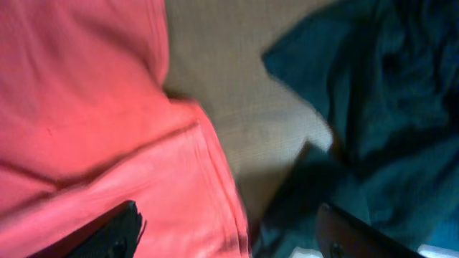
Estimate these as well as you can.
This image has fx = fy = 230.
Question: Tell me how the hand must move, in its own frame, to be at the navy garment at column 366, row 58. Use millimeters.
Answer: right by 125, up by 42, forward by 147

